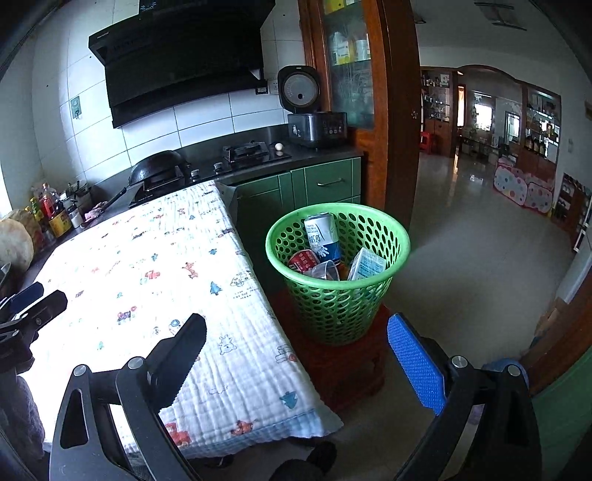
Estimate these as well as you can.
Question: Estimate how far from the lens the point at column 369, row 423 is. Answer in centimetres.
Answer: approx. 68.9 centimetres

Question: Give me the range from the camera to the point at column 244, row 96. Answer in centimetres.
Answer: approx. 109.9 centimetres

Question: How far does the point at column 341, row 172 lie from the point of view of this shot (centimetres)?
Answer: approx. 104.2 centimetres

